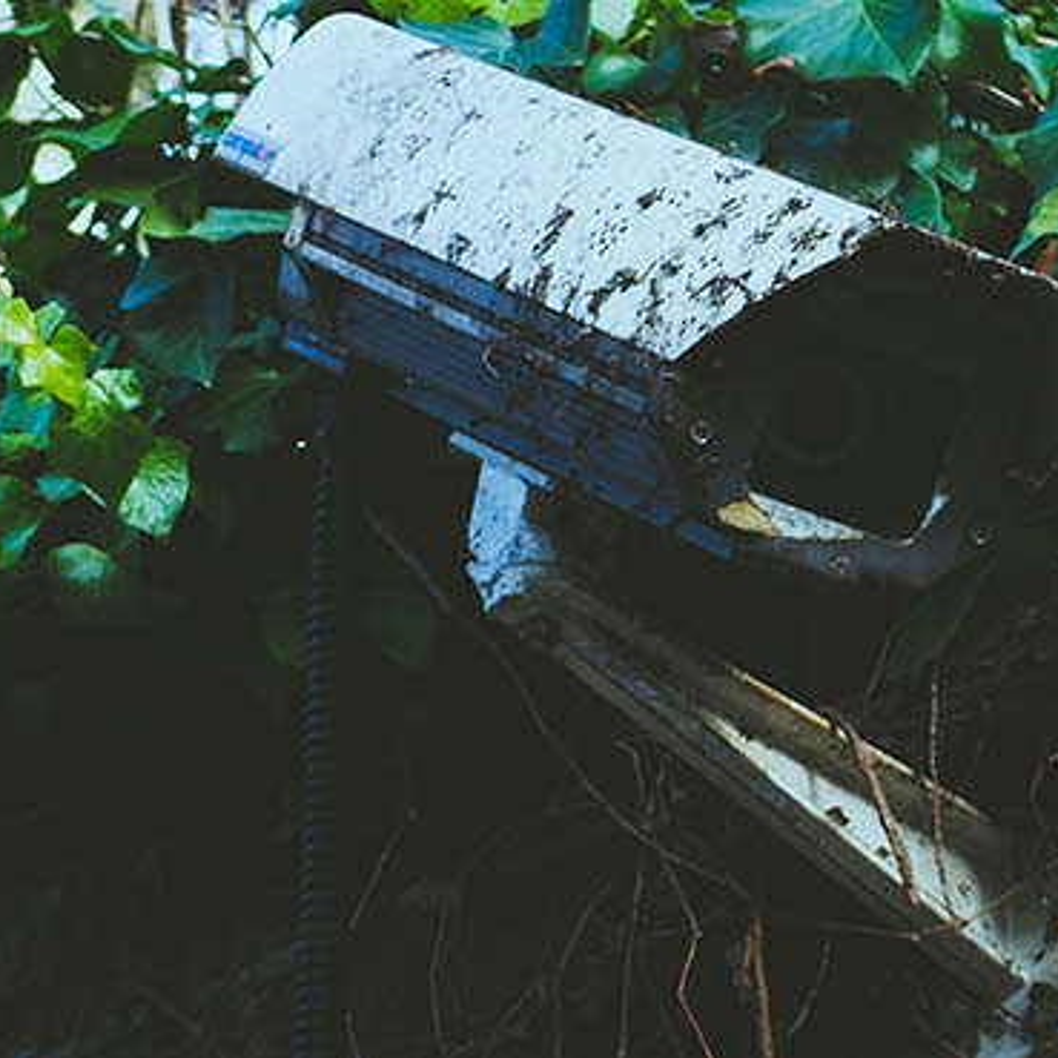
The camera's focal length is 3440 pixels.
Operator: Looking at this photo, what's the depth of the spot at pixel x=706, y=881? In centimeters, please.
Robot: 147.7 cm
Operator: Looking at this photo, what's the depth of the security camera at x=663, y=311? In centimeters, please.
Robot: 121.0 cm
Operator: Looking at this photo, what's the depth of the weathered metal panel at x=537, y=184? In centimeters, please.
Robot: 127.0 cm
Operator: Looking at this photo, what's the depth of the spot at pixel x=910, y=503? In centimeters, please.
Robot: 131.0 cm
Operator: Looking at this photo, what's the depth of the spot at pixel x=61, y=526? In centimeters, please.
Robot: 157.9 cm
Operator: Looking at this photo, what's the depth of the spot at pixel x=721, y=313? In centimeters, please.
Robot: 119.6 cm
